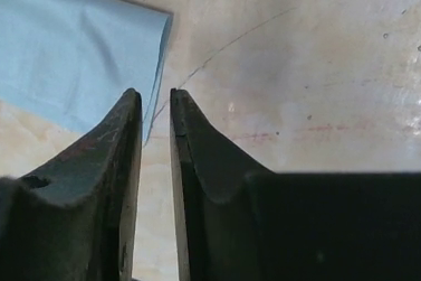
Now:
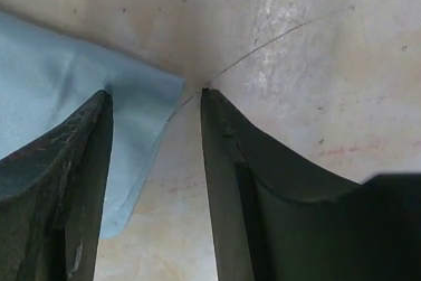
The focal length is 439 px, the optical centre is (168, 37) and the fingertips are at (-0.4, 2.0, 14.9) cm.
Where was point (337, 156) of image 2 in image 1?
[326, 132]
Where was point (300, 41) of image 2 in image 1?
[285, 26]
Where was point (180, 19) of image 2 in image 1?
[186, 6]
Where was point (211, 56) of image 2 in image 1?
[211, 36]
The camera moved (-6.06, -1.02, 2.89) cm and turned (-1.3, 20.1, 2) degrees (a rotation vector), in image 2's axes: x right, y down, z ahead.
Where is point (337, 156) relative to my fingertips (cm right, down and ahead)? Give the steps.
In image 1: (326, 132)
Lens distortion: small
With the camera's turn undone = (326, 132) rotated by (1.3, -20.1, -2) degrees = (168, 114)
Parallax in x = 168 − 337 = -169 px
Pixels from centre = 168 − 168 = 0 px
Depth = (focal length × move right − pixels from centre × move ahead) ÷ parallax = (439 × (-6.06) − 0 × 2.89) ÷ (-169) = (-2660.34 − 0) ÷ (-169) = -2660.34 ÷ (-169) = 15.7 cm
Right of the camera = (x − centre x) × depth ÷ focal length = (337 − 168) × 15.7 ÷ 439 = 6.0 cm
Down from the camera = (y − centre y) × depth ÷ focal length = (156 − 37) × 15.7 ÷ 439 = 4.3 cm
Offset = (right, down, depth) − fingertips = (6.0, 4.3, 15.7) − (-0.4, 2.0, 14.9) = (6.4, 2.3, 0.8) cm
Would closing now pinch that exact spot? no
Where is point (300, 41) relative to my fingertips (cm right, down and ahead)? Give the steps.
In image 1: (285, 26)
Lens distortion: small
With the camera's turn undone = (285, 26) rotated by (1.3, -20.1, -2) degrees = (128, 15)
Parallax in x = 128 − 300 = -172 px
Pixels from centre = 128 − 168 = -40 px
Depth = (focal length × move right − pixels from centre × move ahead) ÷ parallax = (439 × (-6.06) − (-40) × 2.89) ÷ (-172) = (-2660.34 − (-115.6)) ÷ (-172) = -2544.74 ÷ (-172) = 14.8 cm
Right of the camera = (x − centre x) × depth ÷ focal length = (300 − 168) × 14.8 ÷ 439 = 4.5 cm
Down from the camera = (y − centre y) × depth ÷ focal length = (41 − 37) × 14.8 ÷ 439 = 0.1 cm
Offset = (right, down, depth) − fingertips = (4.5, 0.1, 14.8) − (-0.4, 2.0, 14.9) = (4.9, -1.9, -0.1) cm
Would closing now pinch that exact spot? maybe
